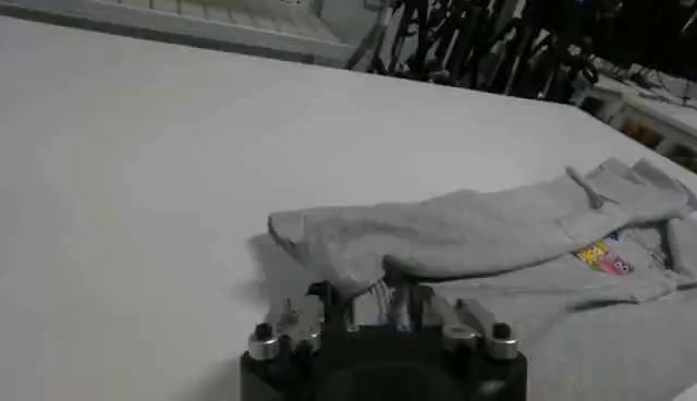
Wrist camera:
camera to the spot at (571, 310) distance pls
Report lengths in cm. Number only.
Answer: 26.0
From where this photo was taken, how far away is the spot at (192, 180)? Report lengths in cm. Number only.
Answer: 28.3
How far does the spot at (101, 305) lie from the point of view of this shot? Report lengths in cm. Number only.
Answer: 18.7
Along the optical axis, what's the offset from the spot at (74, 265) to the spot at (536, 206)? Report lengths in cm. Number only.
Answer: 18.6
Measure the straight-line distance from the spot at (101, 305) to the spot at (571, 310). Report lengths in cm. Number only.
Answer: 30.2
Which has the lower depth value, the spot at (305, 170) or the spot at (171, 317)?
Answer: spot at (171, 317)
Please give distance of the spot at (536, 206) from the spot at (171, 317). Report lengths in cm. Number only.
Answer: 36.0
